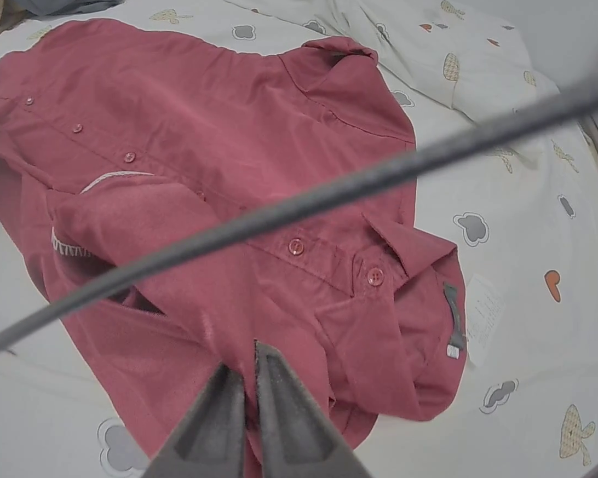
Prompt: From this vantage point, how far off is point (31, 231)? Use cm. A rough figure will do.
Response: 16 cm

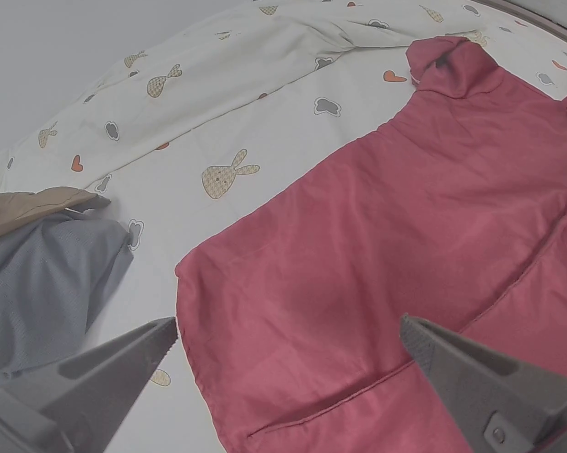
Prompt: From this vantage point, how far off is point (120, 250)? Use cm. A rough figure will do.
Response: 28 cm

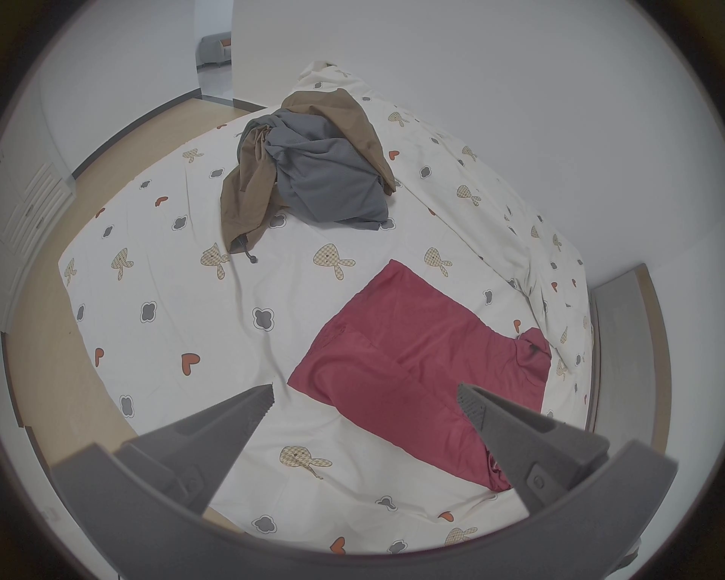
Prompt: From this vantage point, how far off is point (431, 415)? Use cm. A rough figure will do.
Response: 32 cm

